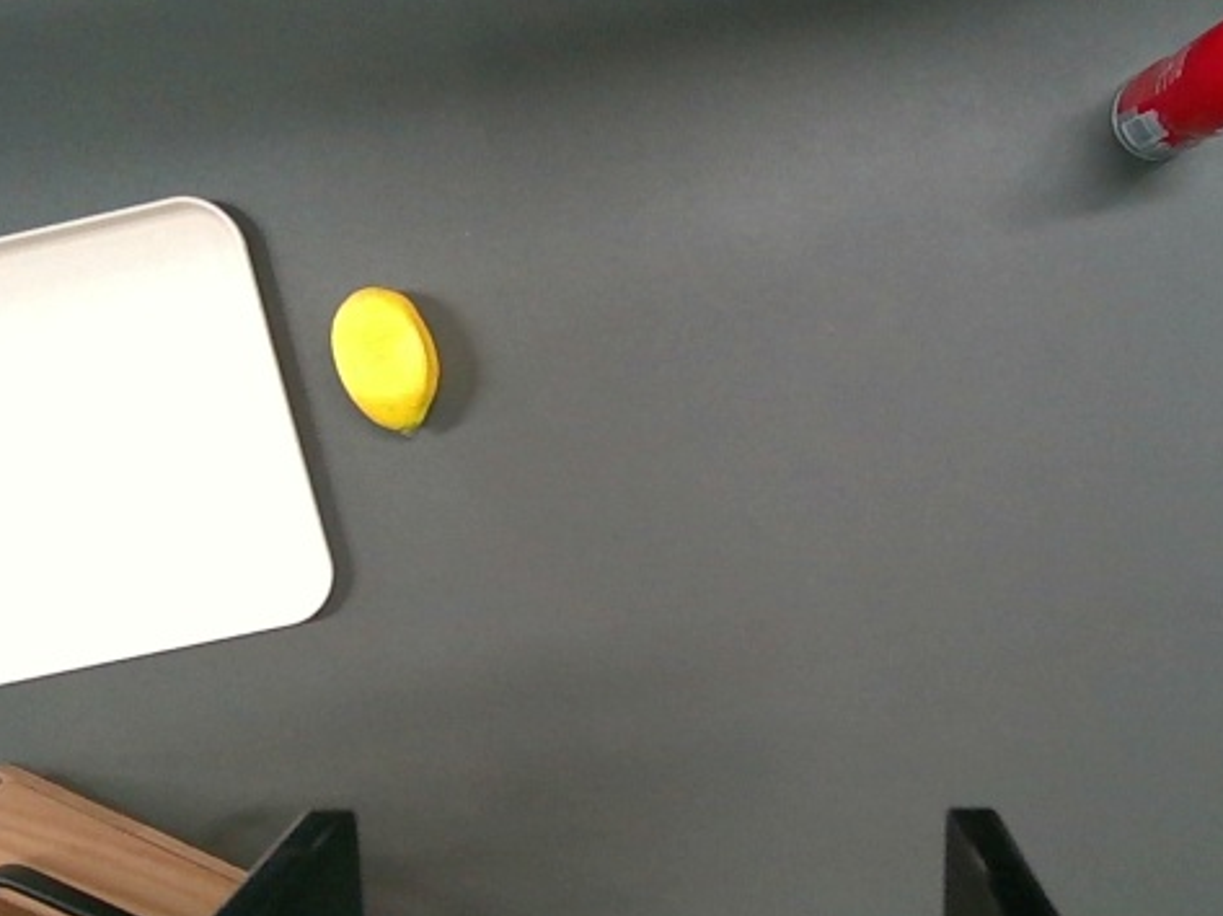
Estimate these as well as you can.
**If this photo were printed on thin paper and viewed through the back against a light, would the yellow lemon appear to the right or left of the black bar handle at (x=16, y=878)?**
left

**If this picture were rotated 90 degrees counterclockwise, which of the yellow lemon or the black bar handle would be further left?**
the yellow lemon

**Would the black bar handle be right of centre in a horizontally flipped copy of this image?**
yes

